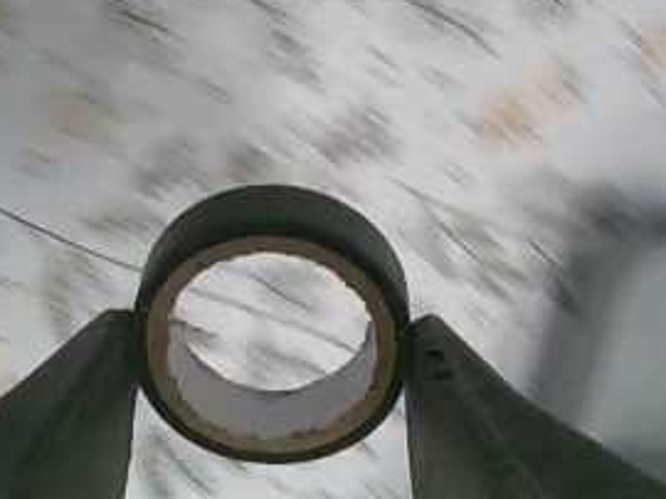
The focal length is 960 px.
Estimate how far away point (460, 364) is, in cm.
11.9
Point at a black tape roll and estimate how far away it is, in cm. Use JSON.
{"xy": [304, 423], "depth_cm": 14.9}
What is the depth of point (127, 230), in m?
0.204
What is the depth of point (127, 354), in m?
0.135
